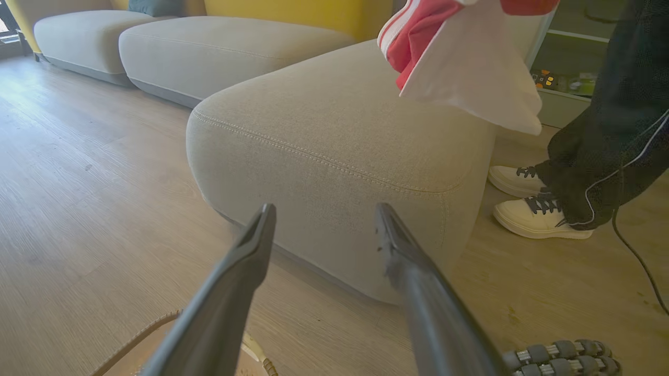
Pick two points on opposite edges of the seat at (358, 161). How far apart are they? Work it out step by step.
Real span ≈ 51.8 cm
Edges: (228, 88), (473, 226)
Span in pixels = √((473 − 228)² + (226 − 88)²) = 281 px
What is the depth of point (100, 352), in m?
0.460
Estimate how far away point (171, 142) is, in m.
1.055
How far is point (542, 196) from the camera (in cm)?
72.4
